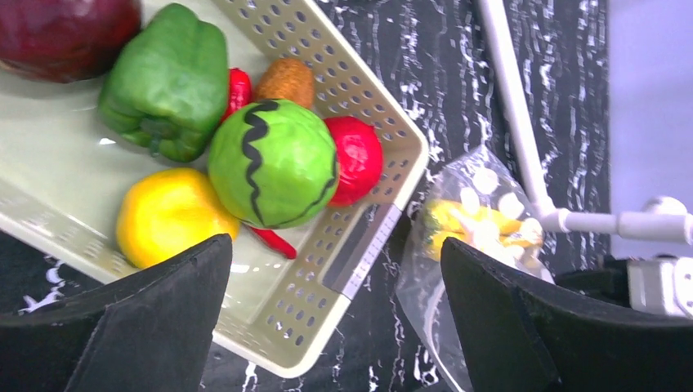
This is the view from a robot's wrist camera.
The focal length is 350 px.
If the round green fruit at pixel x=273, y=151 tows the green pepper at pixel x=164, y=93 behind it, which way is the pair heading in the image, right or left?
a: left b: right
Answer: b
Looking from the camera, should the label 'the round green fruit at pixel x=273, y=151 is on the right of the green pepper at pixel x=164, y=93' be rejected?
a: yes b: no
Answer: b
